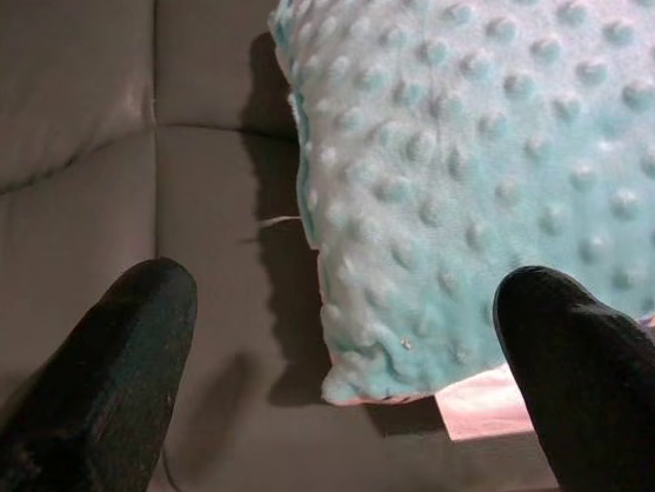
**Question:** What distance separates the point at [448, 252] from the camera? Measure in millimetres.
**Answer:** 186 millimetres

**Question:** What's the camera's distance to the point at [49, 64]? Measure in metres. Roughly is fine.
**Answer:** 0.35 metres

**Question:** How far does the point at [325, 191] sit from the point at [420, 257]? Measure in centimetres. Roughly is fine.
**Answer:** 5 centimetres

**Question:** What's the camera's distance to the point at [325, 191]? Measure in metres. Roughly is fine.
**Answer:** 0.21 metres

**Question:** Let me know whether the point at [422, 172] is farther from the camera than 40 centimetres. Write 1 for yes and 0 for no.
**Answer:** 0

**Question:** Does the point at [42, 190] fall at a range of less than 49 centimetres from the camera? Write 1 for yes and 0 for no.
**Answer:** 1

